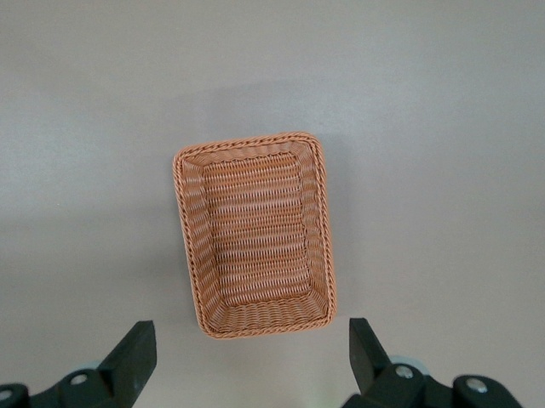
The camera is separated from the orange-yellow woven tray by 0.595 m.
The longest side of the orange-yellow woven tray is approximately 0.335 m.
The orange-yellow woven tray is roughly 0.239 m across.
